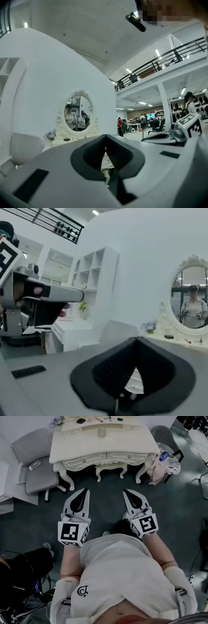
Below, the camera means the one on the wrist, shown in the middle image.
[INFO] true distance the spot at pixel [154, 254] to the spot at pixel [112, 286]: 0.7 meters
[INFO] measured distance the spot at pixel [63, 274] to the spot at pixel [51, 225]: 1.8 meters
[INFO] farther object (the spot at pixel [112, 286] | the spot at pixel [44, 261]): the spot at pixel [44, 261]
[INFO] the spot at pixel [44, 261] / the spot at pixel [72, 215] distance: 2.5 meters
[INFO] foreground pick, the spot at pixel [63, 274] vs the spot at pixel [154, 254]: the spot at pixel [154, 254]
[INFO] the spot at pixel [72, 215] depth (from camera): 3.2 meters
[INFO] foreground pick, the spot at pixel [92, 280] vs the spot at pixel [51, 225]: the spot at pixel [92, 280]
